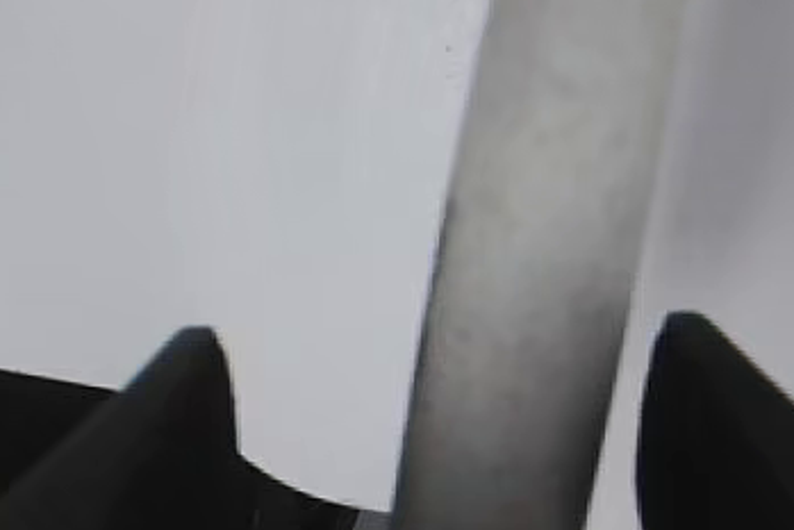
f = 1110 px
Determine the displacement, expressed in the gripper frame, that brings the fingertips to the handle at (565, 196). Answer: 0.9cm to the right / 3.6cm up / 2.2cm back.
